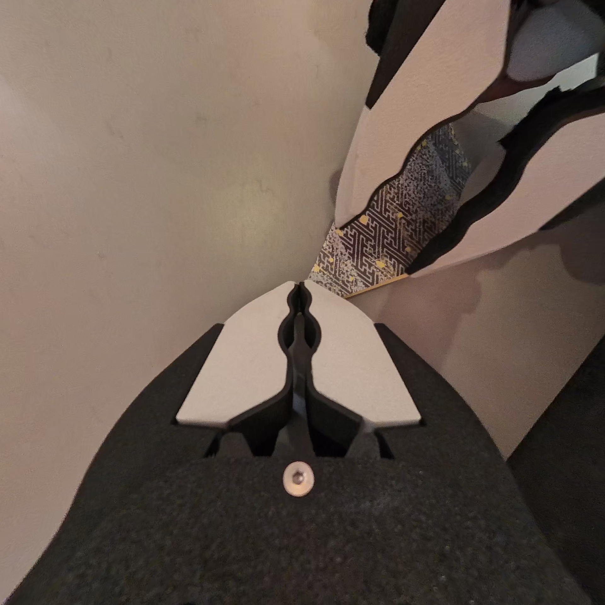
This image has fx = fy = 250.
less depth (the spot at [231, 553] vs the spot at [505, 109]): The spot at [231, 553].
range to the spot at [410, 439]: 5.9 cm.
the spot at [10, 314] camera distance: 12.1 cm.
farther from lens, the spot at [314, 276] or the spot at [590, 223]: The spot at [590, 223].
